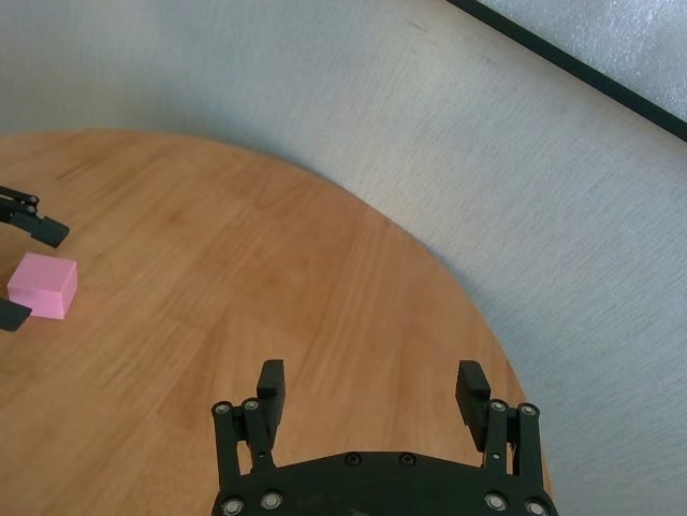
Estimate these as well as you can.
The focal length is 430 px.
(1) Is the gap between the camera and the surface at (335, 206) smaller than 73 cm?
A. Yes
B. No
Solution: A
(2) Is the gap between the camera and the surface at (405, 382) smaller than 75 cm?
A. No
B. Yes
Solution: B
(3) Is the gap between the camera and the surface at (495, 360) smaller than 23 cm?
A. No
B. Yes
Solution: A
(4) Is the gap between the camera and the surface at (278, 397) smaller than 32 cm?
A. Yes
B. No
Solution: A
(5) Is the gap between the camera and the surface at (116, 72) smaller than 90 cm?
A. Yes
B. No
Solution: A
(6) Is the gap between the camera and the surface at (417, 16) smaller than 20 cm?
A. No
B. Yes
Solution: A
